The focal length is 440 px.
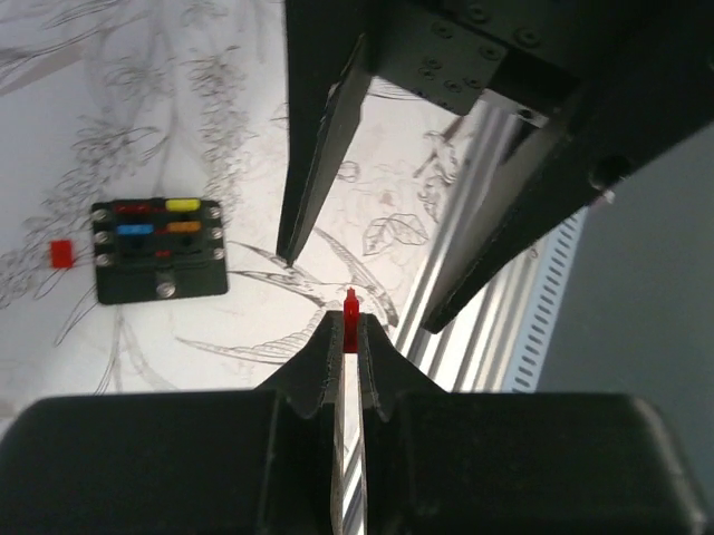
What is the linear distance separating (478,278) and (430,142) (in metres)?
0.31

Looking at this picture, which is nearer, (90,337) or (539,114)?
(539,114)

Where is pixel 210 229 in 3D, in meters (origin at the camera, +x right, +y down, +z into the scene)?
(-0.106, -0.029, 0.315)

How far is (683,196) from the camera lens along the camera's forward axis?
21.73 inches

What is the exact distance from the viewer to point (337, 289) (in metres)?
0.36

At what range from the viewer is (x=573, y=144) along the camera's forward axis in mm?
102

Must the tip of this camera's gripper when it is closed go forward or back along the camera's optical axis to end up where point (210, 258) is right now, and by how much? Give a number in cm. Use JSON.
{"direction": "forward", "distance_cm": 16.5}

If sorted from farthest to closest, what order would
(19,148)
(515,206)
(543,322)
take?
(543,322) → (19,148) → (515,206)

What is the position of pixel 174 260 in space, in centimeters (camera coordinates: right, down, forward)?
(-12.6, -0.6, 29.9)

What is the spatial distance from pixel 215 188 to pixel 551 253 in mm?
333

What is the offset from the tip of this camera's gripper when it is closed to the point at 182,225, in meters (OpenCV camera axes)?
(-0.111, -0.047, 0.142)

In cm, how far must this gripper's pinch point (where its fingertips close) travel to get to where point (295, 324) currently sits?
19.8

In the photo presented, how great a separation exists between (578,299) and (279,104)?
355mm

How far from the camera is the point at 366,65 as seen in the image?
131mm

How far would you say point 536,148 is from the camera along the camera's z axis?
0.12 m

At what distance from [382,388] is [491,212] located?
0.247 feet

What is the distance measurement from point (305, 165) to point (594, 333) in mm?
437

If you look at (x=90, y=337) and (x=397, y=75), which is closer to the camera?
(x=397, y=75)

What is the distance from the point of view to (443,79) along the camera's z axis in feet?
0.48

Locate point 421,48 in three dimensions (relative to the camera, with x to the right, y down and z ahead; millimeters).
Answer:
(20, -69, 135)

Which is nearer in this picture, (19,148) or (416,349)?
(19,148)

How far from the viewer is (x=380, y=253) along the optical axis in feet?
1.24

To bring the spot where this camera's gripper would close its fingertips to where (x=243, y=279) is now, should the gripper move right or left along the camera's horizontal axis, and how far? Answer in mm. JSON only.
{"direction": "left", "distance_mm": 80}

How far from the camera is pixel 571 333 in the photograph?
44.9 cm

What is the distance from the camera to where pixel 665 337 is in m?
0.51

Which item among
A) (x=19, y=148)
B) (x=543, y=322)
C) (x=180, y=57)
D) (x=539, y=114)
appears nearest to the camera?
(x=539, y=114)

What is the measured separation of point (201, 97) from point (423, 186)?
0.20m
